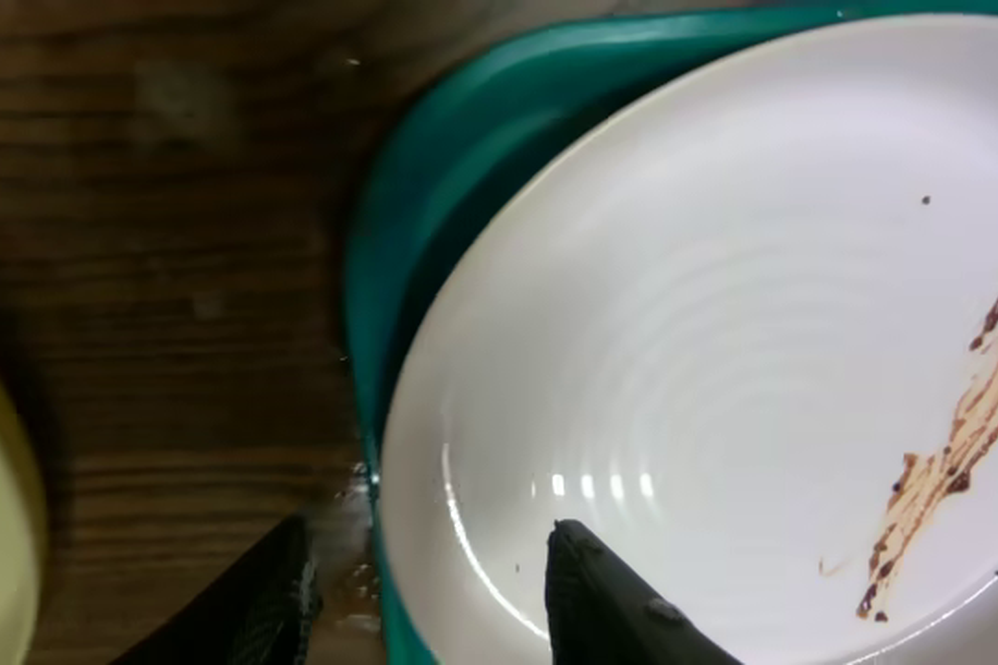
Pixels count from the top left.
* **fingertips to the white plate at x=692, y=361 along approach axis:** 0.054 meters.
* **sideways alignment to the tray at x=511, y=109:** Right 0.017 meters.
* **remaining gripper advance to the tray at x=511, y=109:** 0.061 meters.
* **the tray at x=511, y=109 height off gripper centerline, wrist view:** Up 0.059 meters.
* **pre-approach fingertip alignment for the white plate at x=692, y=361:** Right 0.062 meters, up 0.004 meters.
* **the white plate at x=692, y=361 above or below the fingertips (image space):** Above.
